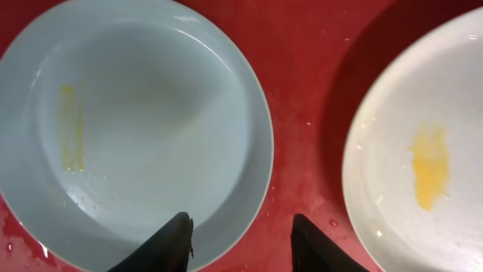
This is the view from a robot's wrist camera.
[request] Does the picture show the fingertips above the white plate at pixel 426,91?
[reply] No.
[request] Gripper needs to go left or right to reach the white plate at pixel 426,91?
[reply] Right.
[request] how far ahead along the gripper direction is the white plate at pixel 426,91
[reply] 7.9 centimetres.
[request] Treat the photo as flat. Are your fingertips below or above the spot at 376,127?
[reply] Below.
